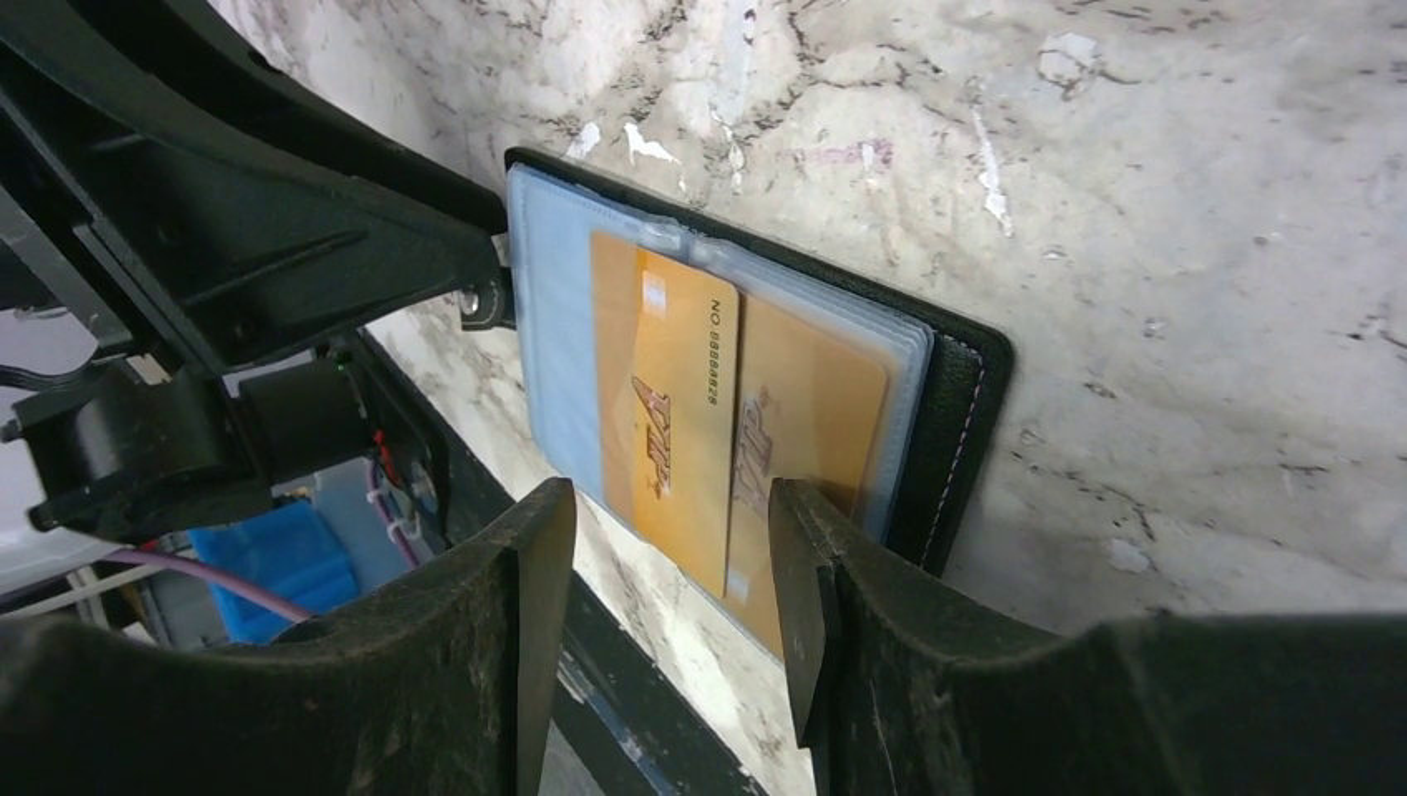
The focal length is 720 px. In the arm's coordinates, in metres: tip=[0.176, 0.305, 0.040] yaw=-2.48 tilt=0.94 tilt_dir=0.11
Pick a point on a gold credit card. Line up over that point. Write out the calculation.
Gold credit card: at (722, 431)
Going straight down, the gripper lands at: (748, 458)
Offset right in the picture: about -0.009 m
Offset up in the picture: about 0.003 m
Picture right, in the arm's axes = (cos(yaw), sin(yaw)) = (cos(-2.48), sin(-2.48)) = (-0.789, -0.614)
Picture up, in the arm's axes = (-sin(yaw), cos(yaw)) = (0.614, -0.789)
Move = offset right * picture right + offset up * picture up = -0.009 * (-0.789, -0.614) + 0.003 * (0.614, -0.789) = (0.009, 0.003) m
Target = tip + move = (0.176, 0.305) + (0.009, 0.003) = (0.185, 0.308) m
Distance to move = sqrt(0.009^2 + 0.003^2) = 0.009 m
Lined up before moving (within 0.02 m)? 0.009 < 0.02, so yes
